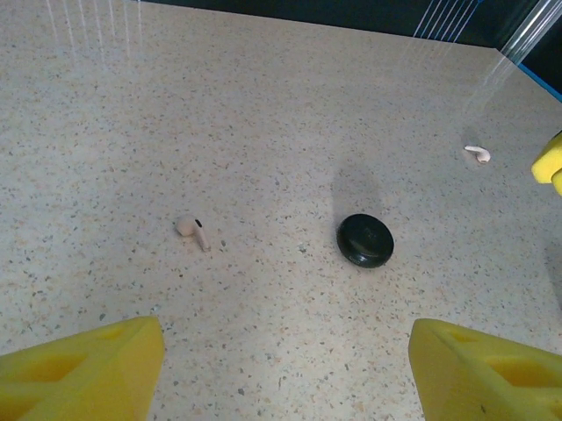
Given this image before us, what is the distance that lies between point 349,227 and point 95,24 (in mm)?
389

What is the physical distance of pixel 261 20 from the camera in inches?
20.93

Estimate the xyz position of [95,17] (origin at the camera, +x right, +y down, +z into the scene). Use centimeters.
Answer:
(-22.8, -23.6, 41.6)

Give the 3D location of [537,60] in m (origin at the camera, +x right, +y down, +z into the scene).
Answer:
(0.558, -0.326, 0.735)

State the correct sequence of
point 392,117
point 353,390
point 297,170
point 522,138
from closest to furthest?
point 353,390 < point 297,170 < point 392,117 < point 522,138

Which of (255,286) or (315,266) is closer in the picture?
(255,286)

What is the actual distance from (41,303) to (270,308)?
0.473ft

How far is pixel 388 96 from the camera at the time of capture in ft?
1.592

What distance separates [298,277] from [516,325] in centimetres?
19.6

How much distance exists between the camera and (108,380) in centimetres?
6.7

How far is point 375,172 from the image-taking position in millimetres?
369

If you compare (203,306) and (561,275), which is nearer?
(203,306)

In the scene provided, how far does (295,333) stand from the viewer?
0.236 m

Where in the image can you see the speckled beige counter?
(264, 105)

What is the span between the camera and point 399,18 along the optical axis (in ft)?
2.050

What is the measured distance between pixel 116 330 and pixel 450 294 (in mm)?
284

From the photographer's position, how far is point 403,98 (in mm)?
491

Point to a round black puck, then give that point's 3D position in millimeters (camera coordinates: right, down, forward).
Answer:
(366,239), at (70, 24, 279)

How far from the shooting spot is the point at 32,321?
0.199m
